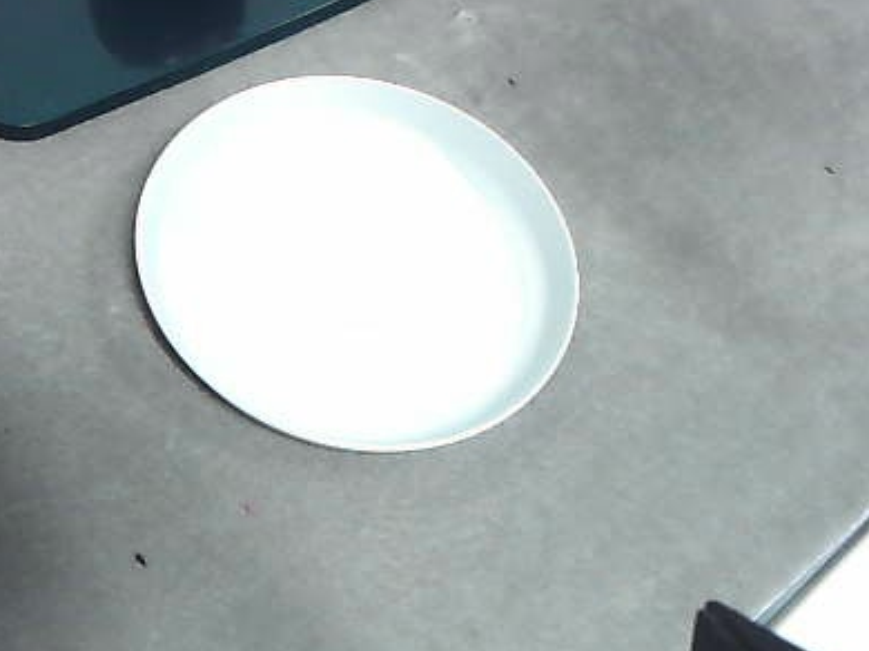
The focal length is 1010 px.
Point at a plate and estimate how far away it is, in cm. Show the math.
Location: (355, 257)
Edge pixels: (139, 210), (574, 319)
Apparent size = sqrt((574 - 139)^2 + (319 - 210)^2) = 448 px
True size ≈ 18.6 cm
Distance = focal length * true size / apparent size = 1010 * 18.6 / 448 = 41.9 cm
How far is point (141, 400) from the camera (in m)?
0.39
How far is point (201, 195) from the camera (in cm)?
43.3
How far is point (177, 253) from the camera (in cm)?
41.7
